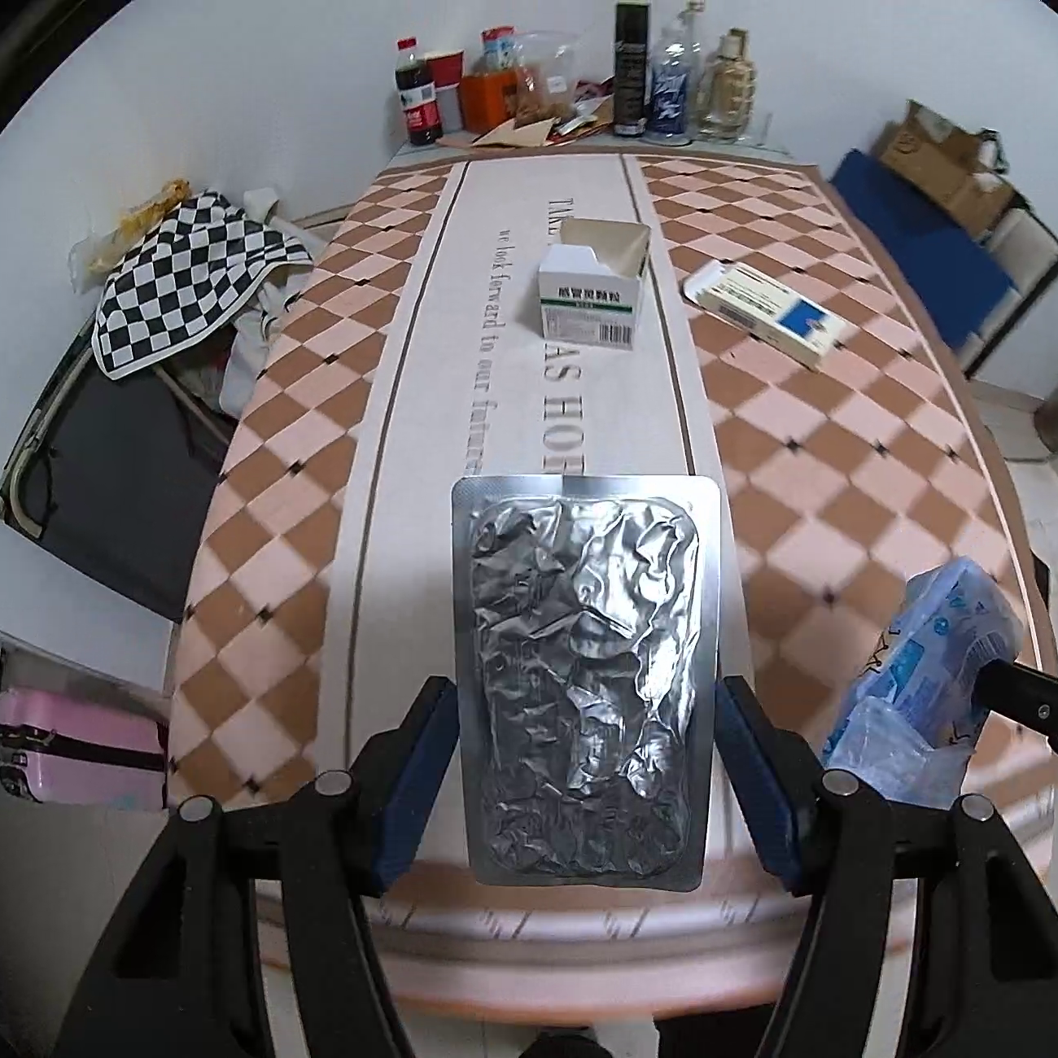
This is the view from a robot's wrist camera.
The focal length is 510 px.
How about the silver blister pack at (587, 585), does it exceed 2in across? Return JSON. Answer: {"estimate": true}
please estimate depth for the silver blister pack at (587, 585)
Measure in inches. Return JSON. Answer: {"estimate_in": 4.6}
